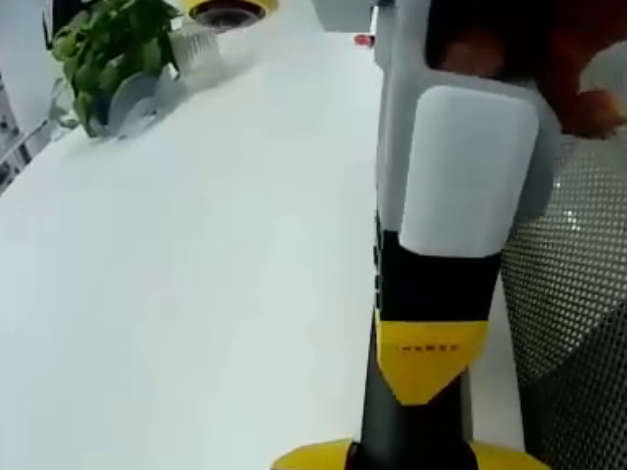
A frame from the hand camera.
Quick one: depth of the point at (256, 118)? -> 38.5 centimetres
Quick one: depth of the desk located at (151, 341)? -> 18.6 centimetres
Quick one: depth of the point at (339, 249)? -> 20.1 centimetres
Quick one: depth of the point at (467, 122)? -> 4.8 centimetres
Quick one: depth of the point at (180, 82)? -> 57.3 centimetres
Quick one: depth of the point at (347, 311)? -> 16.9 centimetres
